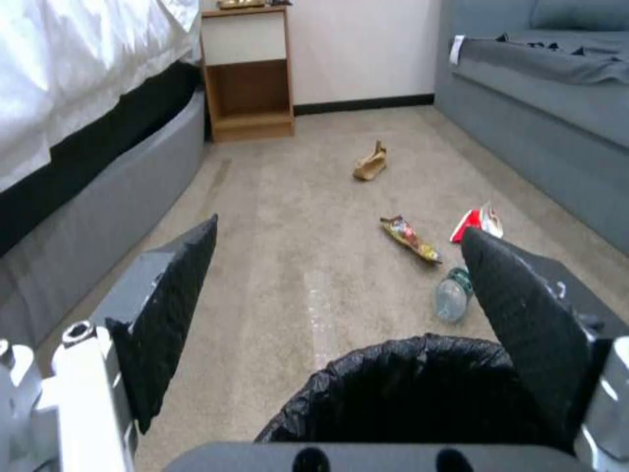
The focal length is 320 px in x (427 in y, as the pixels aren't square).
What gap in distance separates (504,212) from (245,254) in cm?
75.4

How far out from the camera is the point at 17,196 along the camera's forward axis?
530 mm

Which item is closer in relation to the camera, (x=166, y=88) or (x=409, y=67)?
(x=166, y=88)

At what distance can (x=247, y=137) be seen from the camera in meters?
1.572

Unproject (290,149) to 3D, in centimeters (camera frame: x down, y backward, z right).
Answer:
(-28.8, -144.1, -10.9)

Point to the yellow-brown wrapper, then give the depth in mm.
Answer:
(410, 239), 850 mm

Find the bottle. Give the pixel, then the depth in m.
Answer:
[453,296], 0.606 m

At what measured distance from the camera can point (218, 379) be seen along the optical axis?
567mm

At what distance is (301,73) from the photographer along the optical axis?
1.785 meters

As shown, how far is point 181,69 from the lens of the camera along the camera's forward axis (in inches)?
52.14

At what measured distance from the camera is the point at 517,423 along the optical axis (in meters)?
0.236

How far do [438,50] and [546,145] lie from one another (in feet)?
3.192

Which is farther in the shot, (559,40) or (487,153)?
(487,153)

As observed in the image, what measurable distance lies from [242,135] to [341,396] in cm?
146.8

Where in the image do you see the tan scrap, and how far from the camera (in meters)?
[371, 163], 1.170 meters

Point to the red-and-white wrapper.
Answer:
[477, 222]

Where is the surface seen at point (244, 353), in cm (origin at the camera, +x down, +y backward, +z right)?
(16.9, -60.7, -13.5)

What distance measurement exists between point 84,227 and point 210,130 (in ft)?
3.104

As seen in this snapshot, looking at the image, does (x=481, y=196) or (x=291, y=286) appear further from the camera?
(x=481, y=196)

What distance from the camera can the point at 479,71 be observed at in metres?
1.289

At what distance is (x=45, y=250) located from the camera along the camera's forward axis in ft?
2.070
